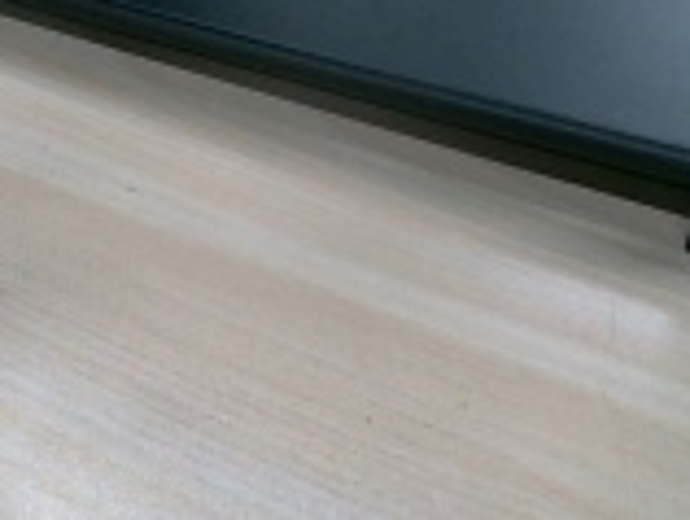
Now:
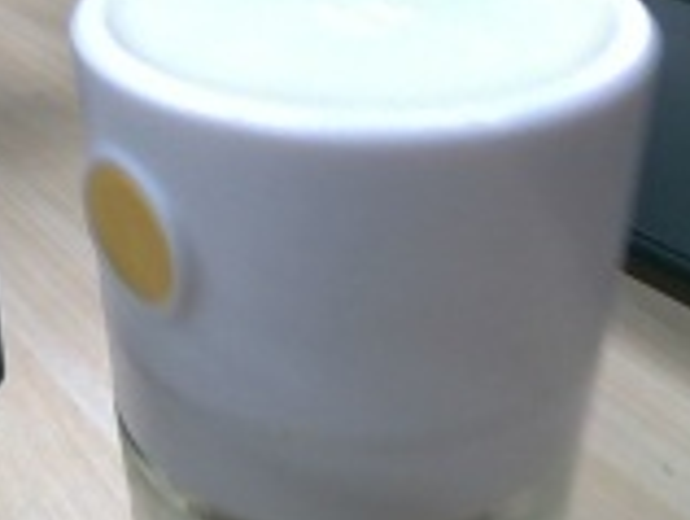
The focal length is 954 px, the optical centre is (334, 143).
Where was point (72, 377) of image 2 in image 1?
out of view
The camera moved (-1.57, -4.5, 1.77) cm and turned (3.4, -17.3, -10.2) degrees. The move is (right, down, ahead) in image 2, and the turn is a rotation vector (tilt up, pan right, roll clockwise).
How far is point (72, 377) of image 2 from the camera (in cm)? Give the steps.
Same point in image 1: out of view, so can't triangulate
Estimated depth: about 20.2 cm
